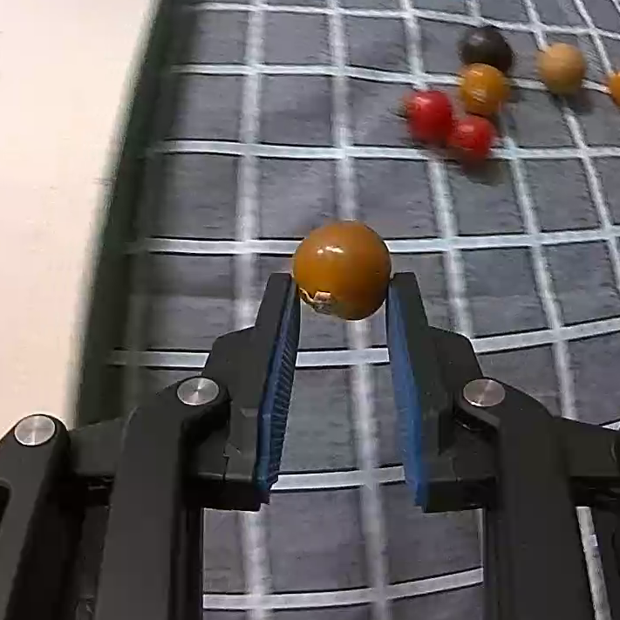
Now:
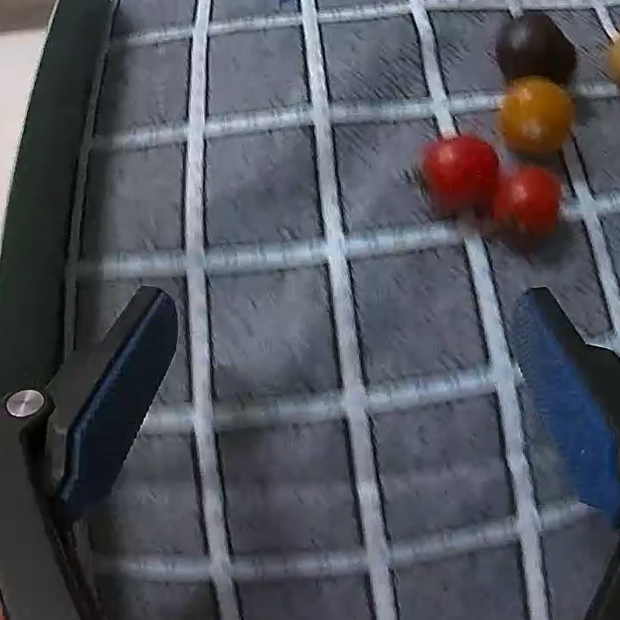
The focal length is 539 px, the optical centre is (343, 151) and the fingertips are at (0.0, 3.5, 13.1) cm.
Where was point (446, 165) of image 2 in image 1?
[419, 110]
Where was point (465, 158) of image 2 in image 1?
[432, 108]
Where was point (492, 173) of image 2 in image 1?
[449, 119]
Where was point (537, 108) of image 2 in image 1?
[483, 82]
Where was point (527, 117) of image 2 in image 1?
[476, 86]
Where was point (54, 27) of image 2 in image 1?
out of view
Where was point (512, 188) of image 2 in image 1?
[461, 129]
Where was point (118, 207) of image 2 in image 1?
[191, 110]
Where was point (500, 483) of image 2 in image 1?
[443, 317]
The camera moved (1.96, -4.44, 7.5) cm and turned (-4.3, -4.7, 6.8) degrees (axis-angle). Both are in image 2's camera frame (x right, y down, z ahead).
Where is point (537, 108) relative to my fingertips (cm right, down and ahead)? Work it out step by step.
Same point in image 1: (483, 82)
Lens distortion: small
Without the rotation = (483, 82) rotated by (4.3, 4.7, -6.8) degrees = (521, 19)
Shift in y = 19 − 108 = -89 px
Pixels from centre = 19 − 151 = -132 px
Depth = (focal length × move down − pixels from centre × move ahead) / shift = (539 × (-4.44) − (-132) × 7.5) / (-89) = (-2393.16 − (-990)) / (-89) = -1403.16 / (-89) = 15.8 cm
Right of the camera ≈ 5.9 cm
Down from the camera ≈ -1.3 cm
From the fingertips = (right, down, depth) − fingertips = (5.9, -1.3, 15.8) − (0.0, 3.5, 13.1) = (5.9, -4.8, 2.7) cm
Between the fingers? no
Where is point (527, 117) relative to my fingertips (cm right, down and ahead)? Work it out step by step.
Same point in image 1: (476, 86)
Lens distortion: small
Without the rotation = (476, 86) rotated by (4.3, 4.7, -6.8) degrees = (515, 24)
Shift in y = 24 − 117 = -93 px
Pixels from centre = 24 − 151 = -127 px
Depth = (focal length × move down − pixels from centre × move ahead) / shift = (539 × (-4.44) − (-127) × 7.5) / (-93) = (-2393.16 − (-952.5)) / (-93) = -1440.66 / (-93) = 15.5 cm
Right of the camera ≈ 5.5 cm
Down from the camera ≈ -1.0 cm
From the fingertips = (right, down, depth) − fingertips = (5.5, -1.0, 15.5) − (0.0, 3.5, 13.1) = (5.5, -4.5, 2.4) cm
Between the fingers? no
